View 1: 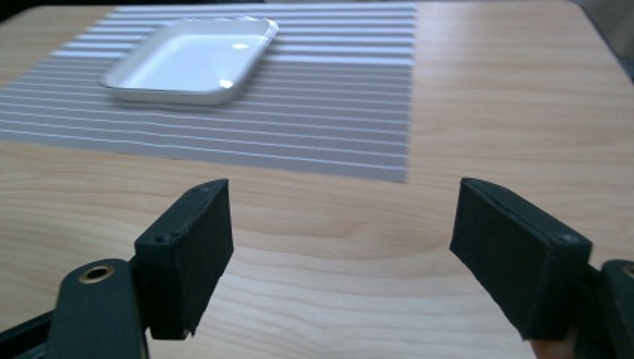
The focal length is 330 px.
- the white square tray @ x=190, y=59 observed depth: 0.362 m.
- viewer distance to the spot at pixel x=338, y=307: 0.172 m.
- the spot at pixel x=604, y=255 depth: 0.176 m.
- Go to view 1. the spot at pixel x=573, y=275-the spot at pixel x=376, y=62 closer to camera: The spot at pixel x=573, y=275.
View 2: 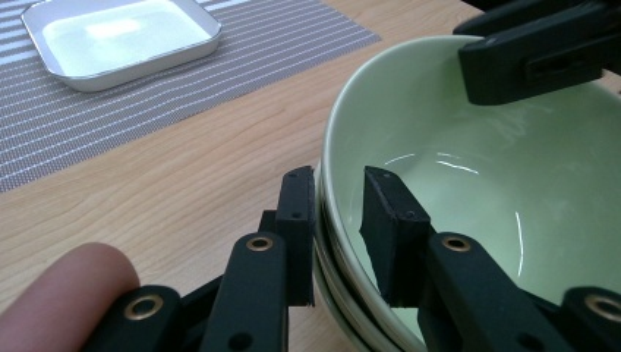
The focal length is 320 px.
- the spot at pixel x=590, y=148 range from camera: 0.130 m.
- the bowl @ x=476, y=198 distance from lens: 0.166 m.
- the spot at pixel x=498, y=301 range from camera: 0.053 m.
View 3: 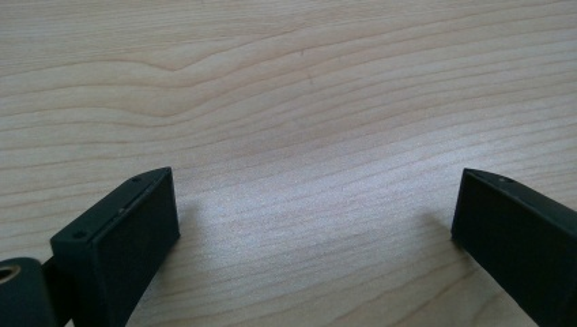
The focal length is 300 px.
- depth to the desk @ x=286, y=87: 0.124 m.
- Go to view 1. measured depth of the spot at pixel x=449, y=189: 0.214 m.
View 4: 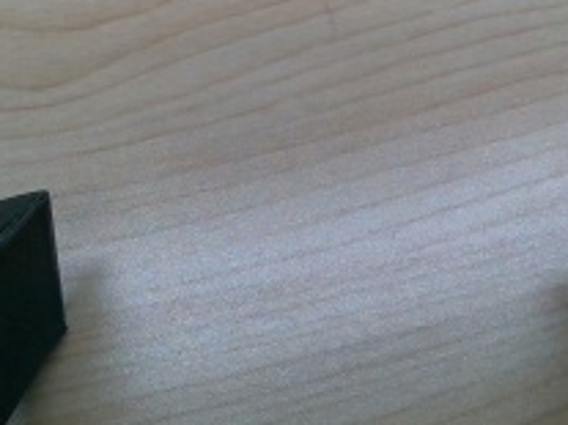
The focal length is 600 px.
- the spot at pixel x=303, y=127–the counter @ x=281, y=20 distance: 0.026 m.
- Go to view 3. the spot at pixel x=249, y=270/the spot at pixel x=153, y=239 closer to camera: The spot at pixel x=153, y=239.
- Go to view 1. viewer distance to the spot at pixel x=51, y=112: 0.322 m.
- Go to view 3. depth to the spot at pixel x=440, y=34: 0.139 m.
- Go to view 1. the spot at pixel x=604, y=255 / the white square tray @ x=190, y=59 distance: 0.393 m.
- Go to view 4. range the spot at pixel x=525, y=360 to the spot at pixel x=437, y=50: 0.062 m.
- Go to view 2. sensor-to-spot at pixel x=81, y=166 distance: 0.217 m.
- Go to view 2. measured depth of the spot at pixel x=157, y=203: 0.204 m.
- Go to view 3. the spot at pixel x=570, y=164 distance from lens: 0.109 m.
